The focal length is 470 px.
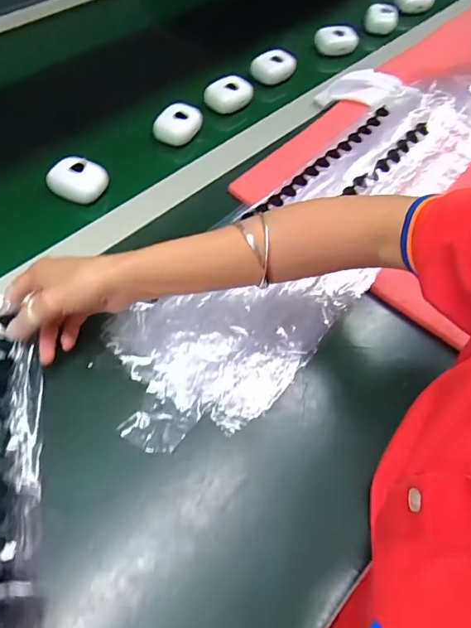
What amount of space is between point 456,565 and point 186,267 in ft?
0.803

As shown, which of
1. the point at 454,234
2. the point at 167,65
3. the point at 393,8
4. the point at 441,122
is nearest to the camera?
the point at 454,234

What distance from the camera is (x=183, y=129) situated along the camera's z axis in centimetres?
55.7

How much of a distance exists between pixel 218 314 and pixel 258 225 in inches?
4.02

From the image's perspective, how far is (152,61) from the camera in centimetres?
100.3

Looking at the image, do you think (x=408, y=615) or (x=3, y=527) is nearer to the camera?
(x=408, y=615)

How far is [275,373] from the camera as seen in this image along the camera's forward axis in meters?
0.412

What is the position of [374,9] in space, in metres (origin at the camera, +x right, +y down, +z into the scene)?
(0.225, -0.491, 0.746)

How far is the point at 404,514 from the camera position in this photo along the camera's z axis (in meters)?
0.262

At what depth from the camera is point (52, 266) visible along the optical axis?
36.0 cm

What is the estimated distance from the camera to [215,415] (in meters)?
0.386

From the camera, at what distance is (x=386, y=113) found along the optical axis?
0.566 meters

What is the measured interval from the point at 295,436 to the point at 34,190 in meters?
0.539

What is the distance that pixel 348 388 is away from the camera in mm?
420

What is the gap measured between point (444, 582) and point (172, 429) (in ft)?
0.711

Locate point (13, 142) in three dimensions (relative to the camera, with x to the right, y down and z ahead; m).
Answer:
(-0.333, -0.257, 0.682)

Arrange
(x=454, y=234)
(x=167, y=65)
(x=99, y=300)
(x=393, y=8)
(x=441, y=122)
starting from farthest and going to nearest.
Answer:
(x=167, y=65) > (x=393, y=8) > (x=441, y=122) > (x=99, y=300) > (x=454, y=234)

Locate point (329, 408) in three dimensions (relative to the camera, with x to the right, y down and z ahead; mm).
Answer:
(80, 81, 403)

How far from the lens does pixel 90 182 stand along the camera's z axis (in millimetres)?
489

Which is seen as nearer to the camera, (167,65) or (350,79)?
(350,79)

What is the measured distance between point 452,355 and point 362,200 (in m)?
0.180

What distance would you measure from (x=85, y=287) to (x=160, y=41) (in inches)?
31.51

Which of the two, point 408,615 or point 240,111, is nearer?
point 408,615
